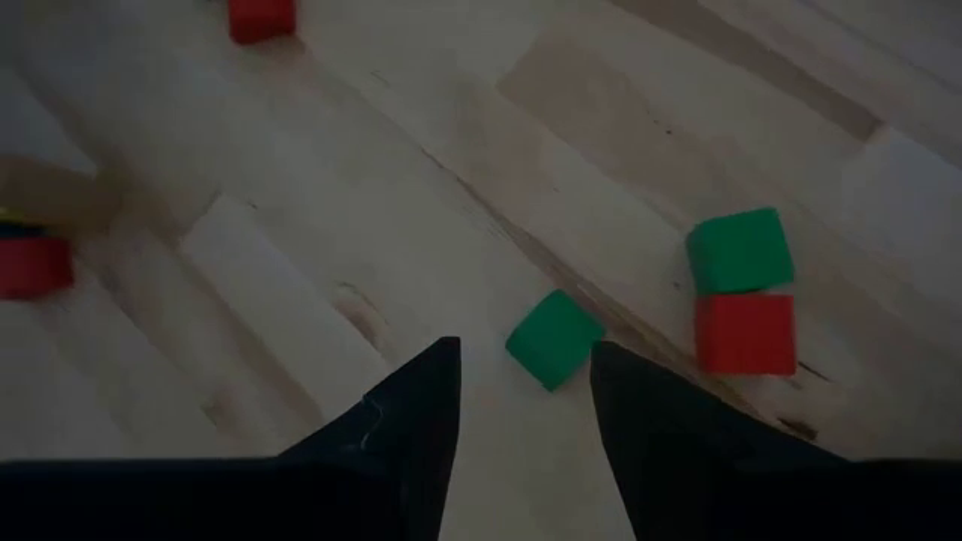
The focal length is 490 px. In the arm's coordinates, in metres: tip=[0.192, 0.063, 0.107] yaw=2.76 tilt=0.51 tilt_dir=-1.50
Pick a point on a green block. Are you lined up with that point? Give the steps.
Green block: pixel (555, 338)
Where the gripper would land: (568, 338)
Error right in the image ≈ -0.005 m
Error up in the image ≈ 0.000 m
Image right, in the arm's axes = (cos(yaw), sin(yaw)) = (cos(2.76), sin(2.76)) = (-0.928, 0.372)
Image up, in the arm's axes = (-sin(yaw), cos(yaw)) = (-0.372, -0.928)
Move = error right * image right + error up * image up = -0.005 * (-0.928, 0.372) + 0.000 * (-0.372, -0.928) = (0.005, -0.002) m
New position = tip + move = (0.192, 0.063) + (0.005, -0.002) = (0.197, 0.061) m
Distance to move = sqrt(0.005^2 + (-0.002)^2) = 0.005 m
Lined up (within 0.02 m)? 0.005 < 0.02, so yes
